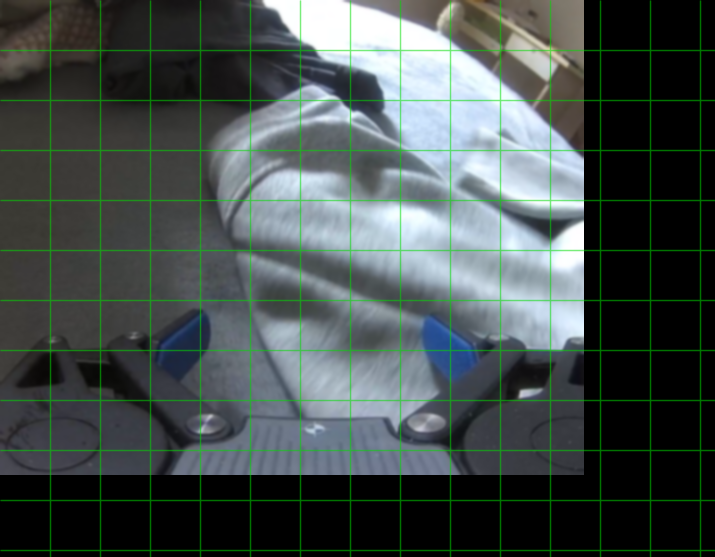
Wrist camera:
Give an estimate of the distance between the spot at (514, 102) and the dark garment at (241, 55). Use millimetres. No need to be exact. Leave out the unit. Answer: 727
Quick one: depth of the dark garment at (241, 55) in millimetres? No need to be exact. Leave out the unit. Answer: 296
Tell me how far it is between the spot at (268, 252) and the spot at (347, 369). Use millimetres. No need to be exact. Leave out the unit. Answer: 70
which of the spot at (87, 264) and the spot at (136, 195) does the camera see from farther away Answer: spot at (136, 195)
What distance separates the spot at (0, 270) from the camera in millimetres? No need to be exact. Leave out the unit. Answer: 152
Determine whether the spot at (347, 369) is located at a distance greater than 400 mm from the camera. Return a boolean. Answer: False
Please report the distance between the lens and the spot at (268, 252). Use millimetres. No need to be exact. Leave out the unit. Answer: 187
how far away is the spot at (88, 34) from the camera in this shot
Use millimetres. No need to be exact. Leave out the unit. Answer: 294
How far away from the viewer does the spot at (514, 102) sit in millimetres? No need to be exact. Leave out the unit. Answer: 721
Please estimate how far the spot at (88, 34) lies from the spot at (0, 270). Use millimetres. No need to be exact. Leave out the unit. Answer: 267
